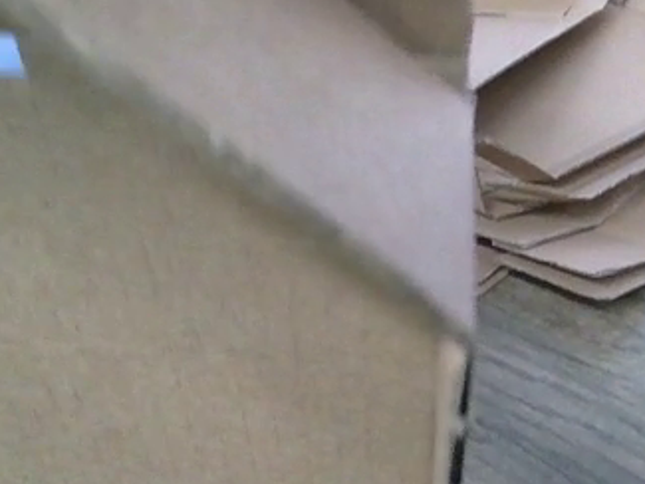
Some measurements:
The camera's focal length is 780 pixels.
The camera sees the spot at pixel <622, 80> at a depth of 45cm.
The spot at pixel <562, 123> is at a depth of 43cm.
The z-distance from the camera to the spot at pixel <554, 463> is 26cm.
